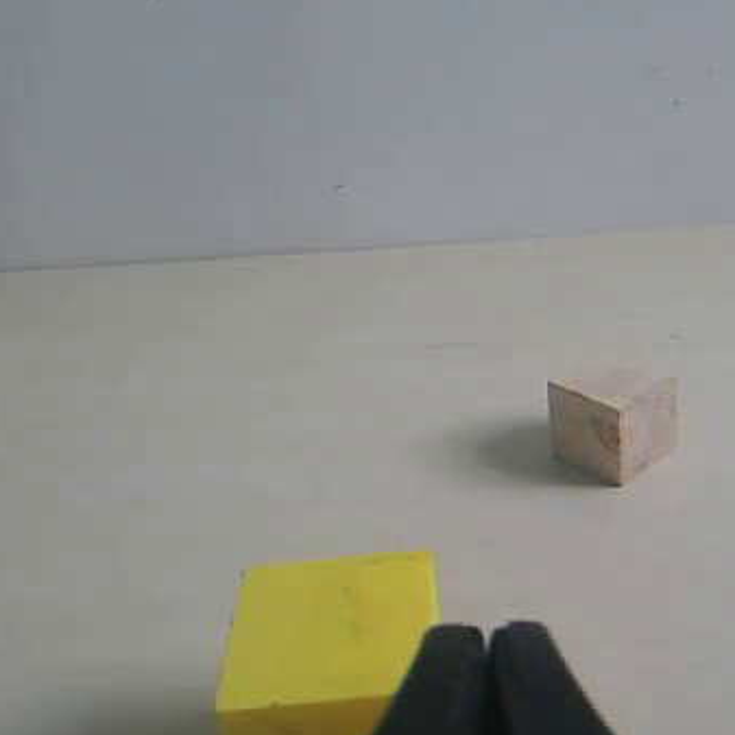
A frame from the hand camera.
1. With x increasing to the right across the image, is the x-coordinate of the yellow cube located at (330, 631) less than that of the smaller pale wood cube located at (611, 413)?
yes
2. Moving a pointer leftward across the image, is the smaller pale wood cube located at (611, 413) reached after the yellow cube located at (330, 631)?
no
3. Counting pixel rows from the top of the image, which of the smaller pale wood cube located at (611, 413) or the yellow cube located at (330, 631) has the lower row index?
the smaller pale wood cube
